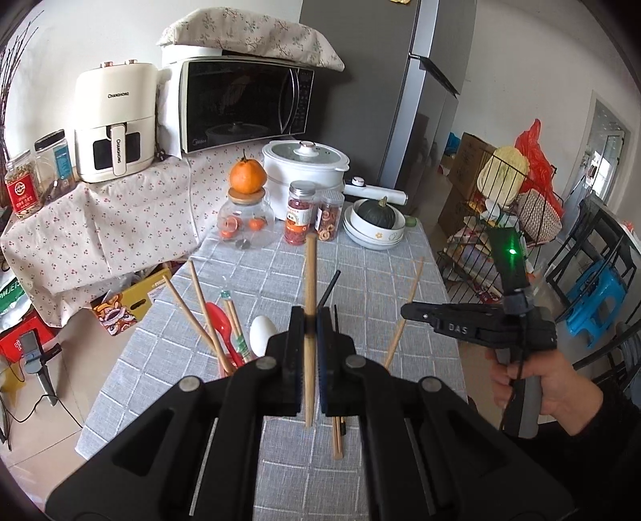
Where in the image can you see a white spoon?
[263, 334]

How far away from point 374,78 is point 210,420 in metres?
0.974

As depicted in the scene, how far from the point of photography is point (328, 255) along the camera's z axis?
0.584 meters

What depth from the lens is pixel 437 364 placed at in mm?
384

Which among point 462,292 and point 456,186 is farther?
point 456,186

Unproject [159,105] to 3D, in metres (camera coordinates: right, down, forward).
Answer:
(-0.408, -0.400, 0.489)

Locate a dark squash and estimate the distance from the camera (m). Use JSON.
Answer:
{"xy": [376, 214], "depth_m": 0.584}

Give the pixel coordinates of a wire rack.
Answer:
(502, 221)

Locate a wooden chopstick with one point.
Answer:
(309,276)

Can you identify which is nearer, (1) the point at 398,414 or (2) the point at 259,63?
(1) the point at 398,414

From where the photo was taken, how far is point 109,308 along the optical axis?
1.616 feet

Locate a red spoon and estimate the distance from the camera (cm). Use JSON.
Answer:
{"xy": [218, 321], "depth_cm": 24.7}

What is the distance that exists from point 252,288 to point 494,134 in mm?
3180

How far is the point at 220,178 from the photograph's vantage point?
0.695 meters

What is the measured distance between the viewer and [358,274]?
55.0cm

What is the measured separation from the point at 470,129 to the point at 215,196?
3.046 metres

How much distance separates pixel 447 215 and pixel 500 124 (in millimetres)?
2049

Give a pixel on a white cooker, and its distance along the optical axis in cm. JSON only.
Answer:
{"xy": [304, 164], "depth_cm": 54.6}

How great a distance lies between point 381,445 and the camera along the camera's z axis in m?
0.043

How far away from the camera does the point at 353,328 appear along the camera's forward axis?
43.7 cm

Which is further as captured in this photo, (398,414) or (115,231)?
(115,231)

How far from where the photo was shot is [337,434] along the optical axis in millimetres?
278

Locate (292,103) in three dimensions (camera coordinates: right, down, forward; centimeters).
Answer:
(-5.4, -48.0, 69.2)
